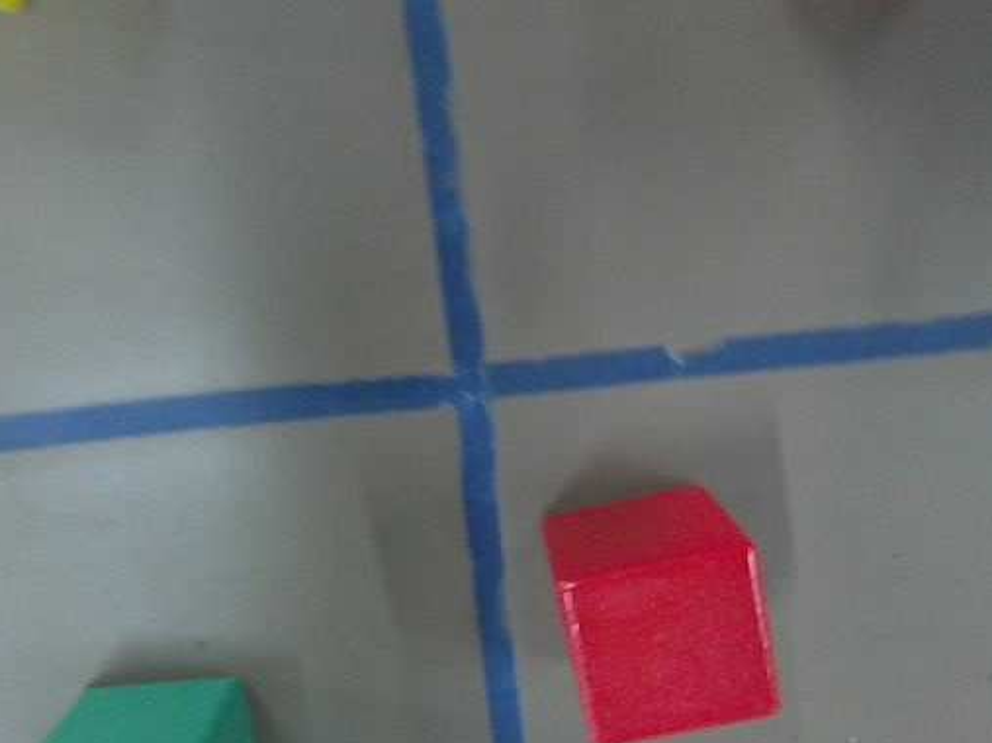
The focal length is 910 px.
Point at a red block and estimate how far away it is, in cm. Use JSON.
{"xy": [656, 571], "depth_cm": 21.9}
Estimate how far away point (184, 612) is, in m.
0.27
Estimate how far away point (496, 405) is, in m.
0.26
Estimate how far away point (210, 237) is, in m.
0.25
